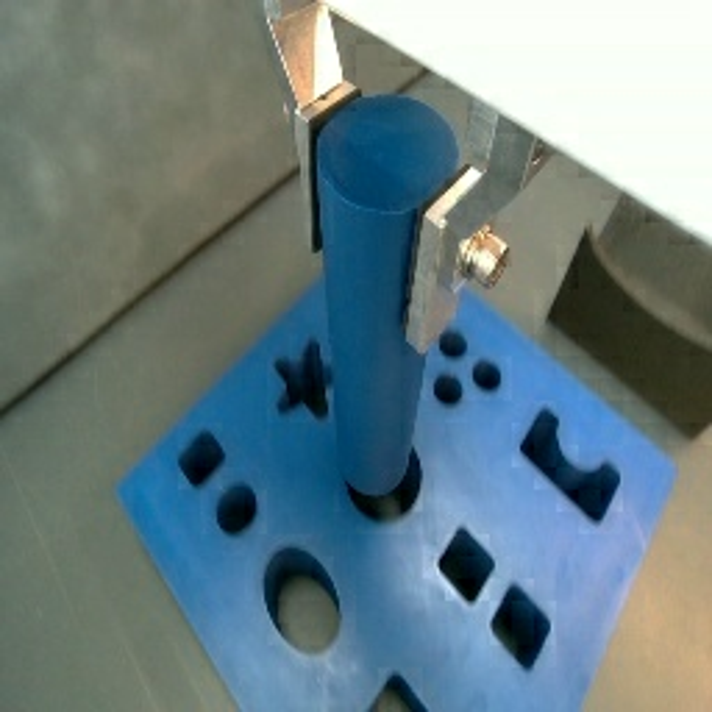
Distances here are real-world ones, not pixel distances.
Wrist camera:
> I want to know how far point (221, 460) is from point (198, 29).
10.8 inches.
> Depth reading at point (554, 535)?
9.0 inches.
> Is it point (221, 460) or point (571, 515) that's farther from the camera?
Point (221, 460).
